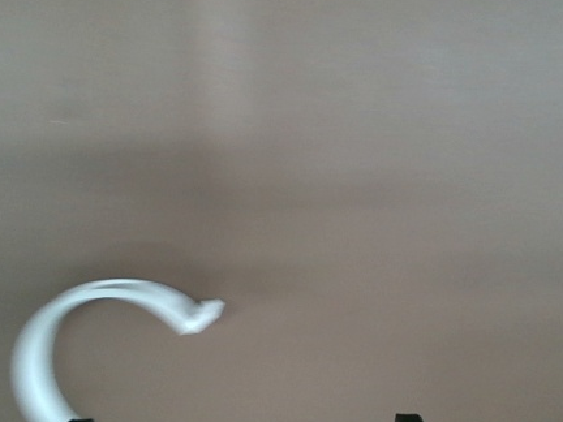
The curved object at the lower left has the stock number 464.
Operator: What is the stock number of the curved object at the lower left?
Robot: Its stock number is 464.
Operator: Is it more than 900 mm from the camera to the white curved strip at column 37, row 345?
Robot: No.
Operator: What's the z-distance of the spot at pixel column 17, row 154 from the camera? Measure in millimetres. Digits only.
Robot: 391
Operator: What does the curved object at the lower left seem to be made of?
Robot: It looks like plastic, though the blur makes it hard to be certain.
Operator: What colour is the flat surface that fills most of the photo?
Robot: Greyish brown
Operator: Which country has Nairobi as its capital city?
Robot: Nairobi is the capital of Kenya.
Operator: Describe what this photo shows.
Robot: A blurry view looks onto a plain, dull surface with soft light and shadow across it. A pale, curved object enters from the lower left and ends in a small angular tip. Small dark bits show at the bottom edge, perhaps the tips of the gripper.
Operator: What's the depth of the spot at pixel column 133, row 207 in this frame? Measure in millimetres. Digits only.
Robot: 399
